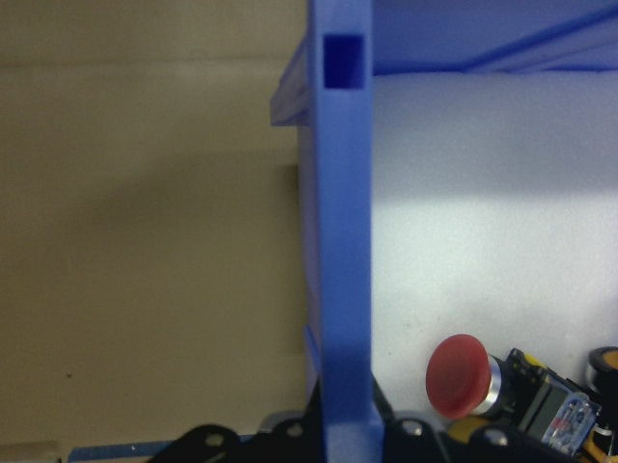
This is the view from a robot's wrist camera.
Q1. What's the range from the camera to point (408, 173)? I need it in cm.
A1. 22.4

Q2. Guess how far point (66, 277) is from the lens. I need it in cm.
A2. 27.8

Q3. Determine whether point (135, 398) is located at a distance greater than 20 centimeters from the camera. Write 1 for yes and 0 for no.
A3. 1

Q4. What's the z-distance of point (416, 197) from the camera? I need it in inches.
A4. 8.9

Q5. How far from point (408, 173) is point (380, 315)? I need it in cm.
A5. 7.7

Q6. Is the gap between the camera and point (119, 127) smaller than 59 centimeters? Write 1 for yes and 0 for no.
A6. 1

